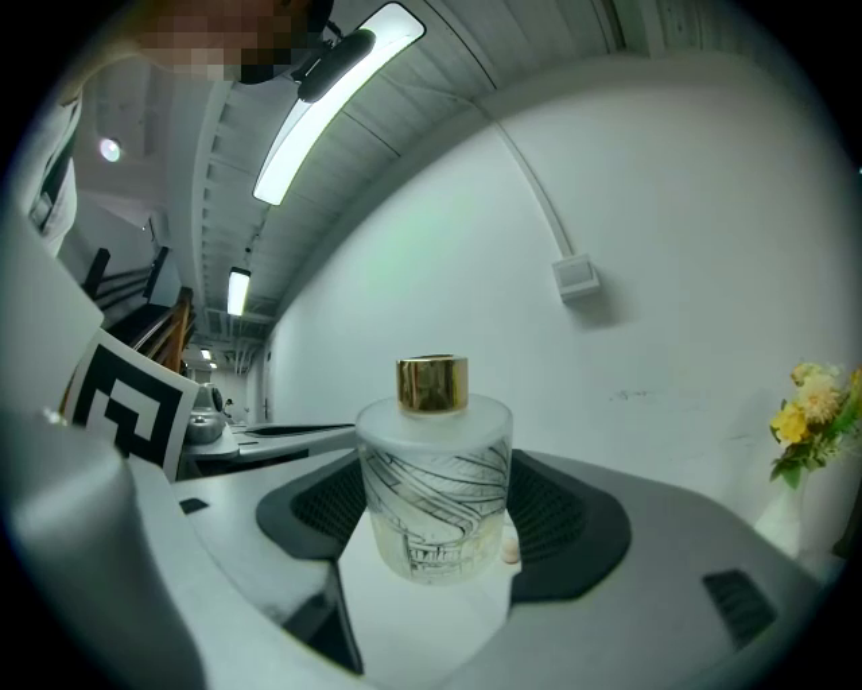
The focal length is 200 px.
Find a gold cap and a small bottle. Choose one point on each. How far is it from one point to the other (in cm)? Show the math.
Gold cap: pixel (433, 382), depth ≈ 7.6 cm
Small bottle: pixel (435, 472), depth ≈ 6.1 cm
Gap across the image ≈ 2.8 cm
Depth gap = 7.6 − 6.1 = 1.5 cm
Straight-line distance = √(gap across the image² + depth gap²) = √(2.8² + 1.5²) = 3.2 cm
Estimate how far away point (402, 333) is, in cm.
73.3
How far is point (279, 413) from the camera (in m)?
1.887
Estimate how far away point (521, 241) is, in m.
0.486
